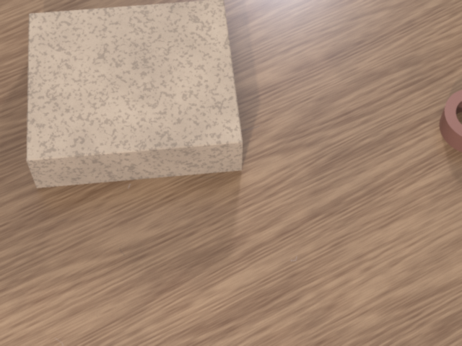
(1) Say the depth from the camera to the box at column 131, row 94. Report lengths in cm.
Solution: 65.2
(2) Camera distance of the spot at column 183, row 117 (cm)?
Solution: 64.2
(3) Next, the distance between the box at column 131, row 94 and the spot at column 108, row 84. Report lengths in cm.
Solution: 1.9
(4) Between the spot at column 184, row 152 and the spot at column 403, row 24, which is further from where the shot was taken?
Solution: spot at column 403, row 24
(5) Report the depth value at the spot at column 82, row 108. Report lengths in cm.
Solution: 64.5
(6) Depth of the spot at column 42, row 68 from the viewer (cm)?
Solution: 66.3
